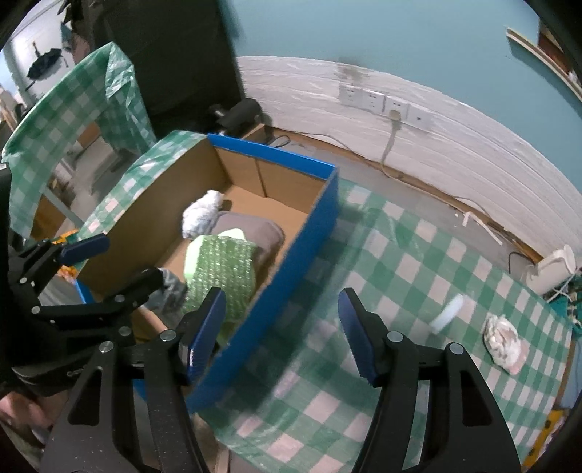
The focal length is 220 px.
Is the spot at (268, 309) out past 12cm from the camera?
A. No
B. Yes
=> B
I need to know which is nearer the camera, the spot at (389, 405) or the spot at (386, 76).
A. the spot at (386, 76)
B. the spot at (389, 405)
=> B
I need to know which is nearer the camera, the spot at (134, 108) or the spot at (195, 223).
A. the spot at (134, 108)
B. the spot at (195, 223)
=> B
Roughly how much farther back than the spot at (416, 302) is the spot at (164, 103)?
A. 9.1cm
B. 19.0cm
C. 4.3cm
D. 40.0cm
=> D
Estimate the real-world distance between the spot at (268, 309) and the spot at (389, 405).
A. 3.1cm
B. 5.5cm
C. 9.8cm
D. 17.4cm
=> D
